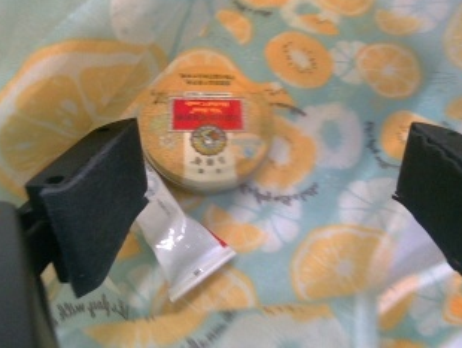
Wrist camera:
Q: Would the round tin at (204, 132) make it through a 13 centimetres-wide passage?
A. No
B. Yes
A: B. Yes
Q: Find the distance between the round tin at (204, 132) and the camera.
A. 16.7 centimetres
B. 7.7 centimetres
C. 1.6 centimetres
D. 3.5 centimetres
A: A. 16.7 centimetres
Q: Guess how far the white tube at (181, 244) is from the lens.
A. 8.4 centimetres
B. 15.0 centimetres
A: B. 15.0 centimetres
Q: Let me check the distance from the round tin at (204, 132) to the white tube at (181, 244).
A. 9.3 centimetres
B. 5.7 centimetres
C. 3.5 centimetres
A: B. 5.7 centimetres
